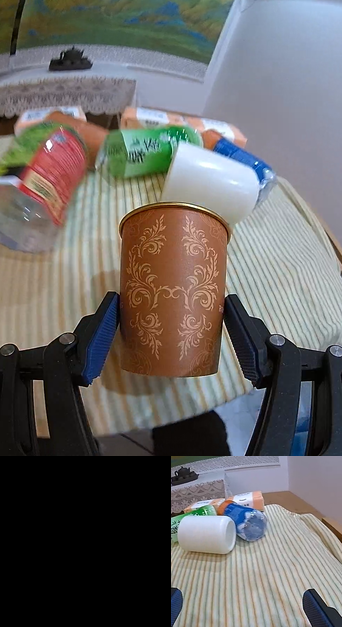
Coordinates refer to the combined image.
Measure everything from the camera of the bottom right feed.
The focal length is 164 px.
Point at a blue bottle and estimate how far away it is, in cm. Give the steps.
Pixel: (249, 522)
Edge pixels: (236, 534), (247, 506)
Span in the image = √((247 - 236)² + (534 - 506)²) = 30 px
True span ≈ 6.0 cm
Depth = focal length · true span / span in the image = 164 · 6.0 / 30 = 32.8 cm
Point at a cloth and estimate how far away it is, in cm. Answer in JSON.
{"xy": [254, 586], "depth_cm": 23.5}
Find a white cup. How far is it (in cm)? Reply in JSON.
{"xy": [207, 534], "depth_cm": 28.3}
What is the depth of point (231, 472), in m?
1.673
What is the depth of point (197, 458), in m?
1.547
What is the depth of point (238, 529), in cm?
31.8
